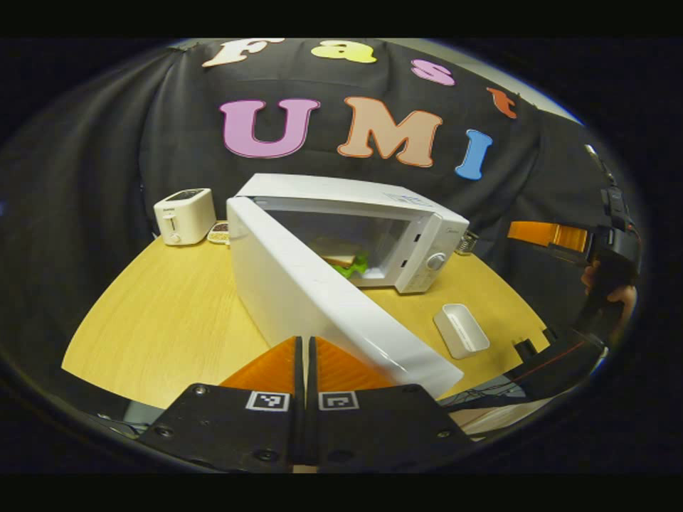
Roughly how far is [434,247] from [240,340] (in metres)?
0.396

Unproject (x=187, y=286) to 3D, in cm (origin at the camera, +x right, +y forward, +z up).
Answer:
(-32.7, 40.1, -7.4)

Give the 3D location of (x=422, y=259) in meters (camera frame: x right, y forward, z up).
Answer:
(0.162, 0.434, -0.007)

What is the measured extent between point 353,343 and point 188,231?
1.950 ft

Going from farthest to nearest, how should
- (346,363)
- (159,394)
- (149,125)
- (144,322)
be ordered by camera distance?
(149,125)
(144,322)
(159,394)
(346,363)

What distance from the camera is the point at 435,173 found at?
2.597 feet

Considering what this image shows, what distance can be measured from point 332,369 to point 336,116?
76.5 centimetres

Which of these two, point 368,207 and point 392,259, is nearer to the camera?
point 368,207

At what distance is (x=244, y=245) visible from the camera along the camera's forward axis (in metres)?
0.255

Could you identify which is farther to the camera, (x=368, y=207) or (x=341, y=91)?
(x=341, y=91)

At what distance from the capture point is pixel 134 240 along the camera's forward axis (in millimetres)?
591

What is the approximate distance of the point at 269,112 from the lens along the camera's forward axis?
57.1cm

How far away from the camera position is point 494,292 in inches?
23.39

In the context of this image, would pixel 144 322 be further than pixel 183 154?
No

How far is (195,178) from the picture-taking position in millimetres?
633

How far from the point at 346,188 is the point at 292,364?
38.7 cm

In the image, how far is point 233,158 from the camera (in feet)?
2.098

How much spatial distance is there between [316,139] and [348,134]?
0.105 metres

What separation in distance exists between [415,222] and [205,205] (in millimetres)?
590

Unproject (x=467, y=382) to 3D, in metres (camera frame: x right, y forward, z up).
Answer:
(0.247, 0.313, -0.258)

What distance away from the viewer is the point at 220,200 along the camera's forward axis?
2.325 ft

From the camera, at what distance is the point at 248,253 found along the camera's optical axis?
9.74 inches

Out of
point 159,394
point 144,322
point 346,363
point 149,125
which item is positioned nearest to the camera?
point 346,363
